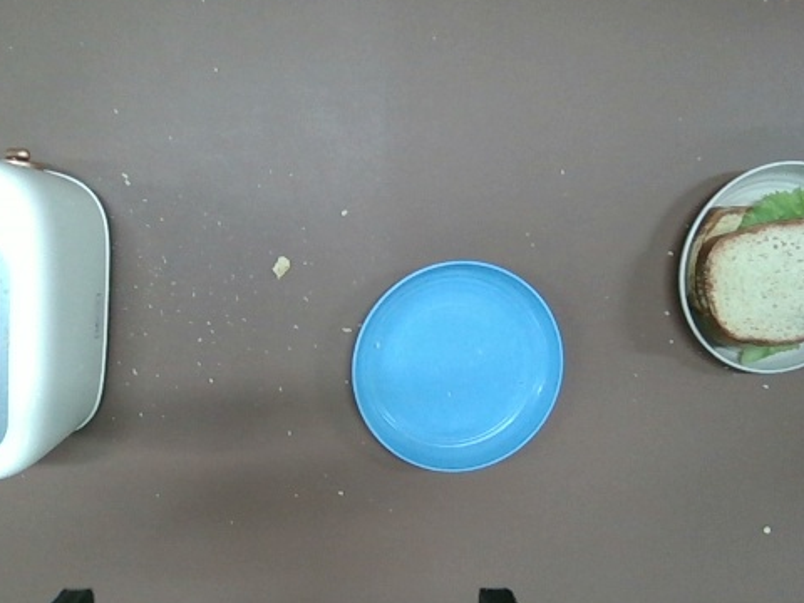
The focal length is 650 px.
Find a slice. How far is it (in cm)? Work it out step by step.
Location: (781, 282)
Edge pixels: (774, 223), (791, 342)
Apparent size = √((791 − 774)² + (342 − 223)²) = 120 px
Real size ≈ 10.7 cm
Distance from the camera = focal length × real size / apparent size = 650 × 10.7 / 120 = 58.0 cm
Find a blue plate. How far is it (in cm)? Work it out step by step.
Location: (456, 367)
Edge pixels: (352, 366), (561, 366)
Apparent size = 561 − 352 = 209 px
Real size ≈ 19.8 cm
Distance from the camera = focal length × real size / apparent size = 650 × 19.8 / 209 = 61.6 cm
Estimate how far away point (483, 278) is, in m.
0.597
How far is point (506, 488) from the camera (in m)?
0.649
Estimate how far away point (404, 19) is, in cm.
56.5
